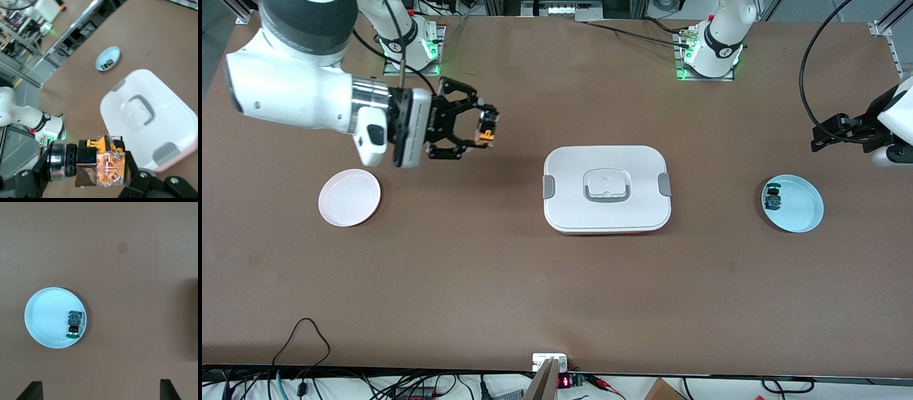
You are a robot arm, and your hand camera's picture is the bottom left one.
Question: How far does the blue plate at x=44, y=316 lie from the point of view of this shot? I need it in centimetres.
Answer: 61.1

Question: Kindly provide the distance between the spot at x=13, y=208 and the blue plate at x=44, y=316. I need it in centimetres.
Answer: 31.8

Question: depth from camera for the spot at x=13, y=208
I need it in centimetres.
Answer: 58.3

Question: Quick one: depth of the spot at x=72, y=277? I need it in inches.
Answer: 23.2

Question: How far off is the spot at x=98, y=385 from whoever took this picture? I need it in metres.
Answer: 0.626

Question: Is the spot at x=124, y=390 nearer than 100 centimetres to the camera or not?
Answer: yep

